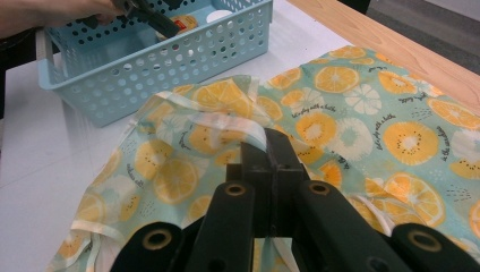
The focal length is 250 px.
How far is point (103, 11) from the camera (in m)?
0.34
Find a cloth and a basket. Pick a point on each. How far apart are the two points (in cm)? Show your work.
Cloth: pixel (384, 137), depth ≈ 24.9 cm
Basket: pixel (116, 66), depth ≈ 26.8 cm
Difference across the image ≈ 29.3 cm
Depth difference = 26.8 − 24.9 = 1.9 cm
Straight-line distance = √(difference across the image² + depth difference²) = √(29.3² + 1.9²) = 29.4 cm
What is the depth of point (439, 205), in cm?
21.5
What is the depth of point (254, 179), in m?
0.08
